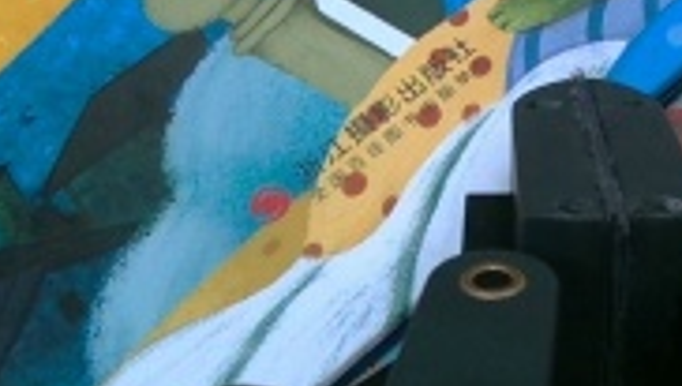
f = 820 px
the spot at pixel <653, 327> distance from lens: 72 mm
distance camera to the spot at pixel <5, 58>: 135 mm
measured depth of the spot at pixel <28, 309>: 107 mm
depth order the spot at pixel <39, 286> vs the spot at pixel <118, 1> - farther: the spot at pixel <118, 1>
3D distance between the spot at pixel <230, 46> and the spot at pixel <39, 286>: 39 mm
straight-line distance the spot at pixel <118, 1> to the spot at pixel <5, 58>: 18 mm
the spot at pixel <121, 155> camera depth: 114 mm
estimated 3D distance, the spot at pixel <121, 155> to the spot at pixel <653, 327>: 72 mm
